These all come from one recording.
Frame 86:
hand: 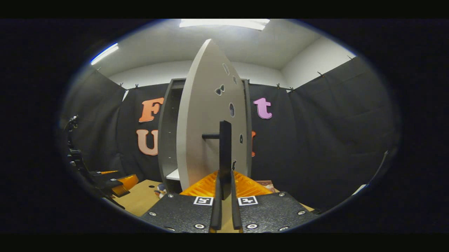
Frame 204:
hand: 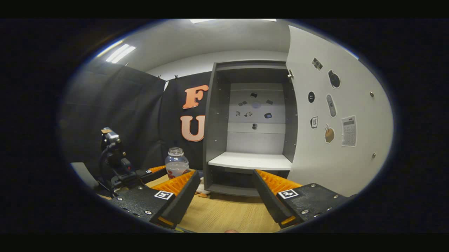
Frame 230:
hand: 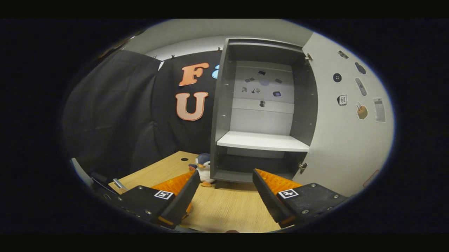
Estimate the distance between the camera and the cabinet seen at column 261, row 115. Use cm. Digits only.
64.5
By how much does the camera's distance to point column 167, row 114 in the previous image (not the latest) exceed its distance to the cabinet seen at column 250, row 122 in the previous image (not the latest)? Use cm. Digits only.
33.8
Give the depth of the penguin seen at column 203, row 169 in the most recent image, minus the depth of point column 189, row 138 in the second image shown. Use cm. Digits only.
-50.0
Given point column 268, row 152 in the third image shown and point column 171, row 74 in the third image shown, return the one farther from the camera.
point column 171, row 74 in the third image shown
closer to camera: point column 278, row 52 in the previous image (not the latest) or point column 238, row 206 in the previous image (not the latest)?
point column 238, row 206 in the previous image (not the latest)
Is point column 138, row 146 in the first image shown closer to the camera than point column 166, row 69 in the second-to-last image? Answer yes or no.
Yes.
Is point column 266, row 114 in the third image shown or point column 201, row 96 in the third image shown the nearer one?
point column 266, row 114 in the third image shown
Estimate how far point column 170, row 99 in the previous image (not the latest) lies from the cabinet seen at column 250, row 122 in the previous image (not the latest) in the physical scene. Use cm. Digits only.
91.0
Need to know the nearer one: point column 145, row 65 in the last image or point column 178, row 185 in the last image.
point column 178, row 185 in the last image
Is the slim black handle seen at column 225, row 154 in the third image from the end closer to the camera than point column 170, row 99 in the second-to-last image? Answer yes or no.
Yes.
